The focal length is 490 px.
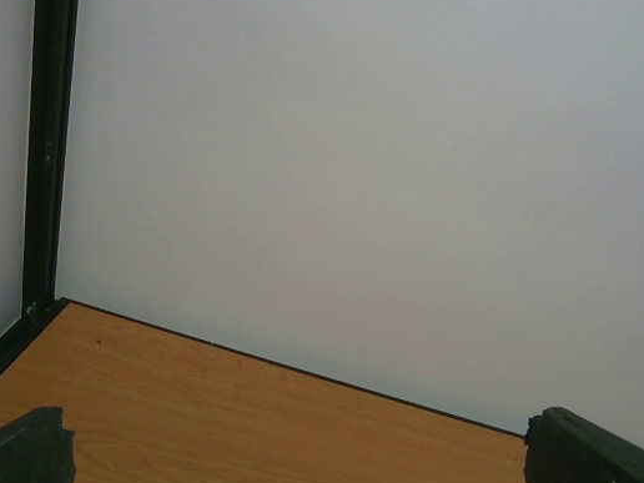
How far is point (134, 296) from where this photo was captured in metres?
0.630

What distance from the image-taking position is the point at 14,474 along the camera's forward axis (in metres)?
0.072

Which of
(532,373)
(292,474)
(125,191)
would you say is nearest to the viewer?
(292,474)

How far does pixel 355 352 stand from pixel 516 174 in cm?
29.8

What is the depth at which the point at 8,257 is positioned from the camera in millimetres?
548

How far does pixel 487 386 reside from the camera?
67.1 centimetres

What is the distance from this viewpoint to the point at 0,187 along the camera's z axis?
498 mm

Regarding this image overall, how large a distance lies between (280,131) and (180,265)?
21.3 centimetres

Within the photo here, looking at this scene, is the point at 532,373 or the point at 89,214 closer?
the point at 89,214

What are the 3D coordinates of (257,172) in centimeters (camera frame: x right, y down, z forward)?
(-7.4, -7.8, 55.9)

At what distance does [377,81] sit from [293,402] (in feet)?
1.244

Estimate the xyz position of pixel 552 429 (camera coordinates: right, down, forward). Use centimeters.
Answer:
(4.0, 3.3, 8.6)

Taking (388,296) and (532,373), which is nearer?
(388,296)

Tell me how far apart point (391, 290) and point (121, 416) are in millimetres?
342

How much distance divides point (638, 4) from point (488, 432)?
52.0 centimetres

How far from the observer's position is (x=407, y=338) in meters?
0.643

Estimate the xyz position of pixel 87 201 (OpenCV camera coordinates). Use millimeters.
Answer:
(-285, -49, 580)

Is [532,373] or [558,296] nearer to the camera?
[558,296]

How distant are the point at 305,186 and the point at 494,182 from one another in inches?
8.34

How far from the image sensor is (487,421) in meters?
0.696

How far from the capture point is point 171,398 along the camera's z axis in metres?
0.526

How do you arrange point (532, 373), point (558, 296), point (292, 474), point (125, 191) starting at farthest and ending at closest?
point (532, 373), point (558, 296), point (125, 191), point (292, 474)

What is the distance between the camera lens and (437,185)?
56.0 centimetres
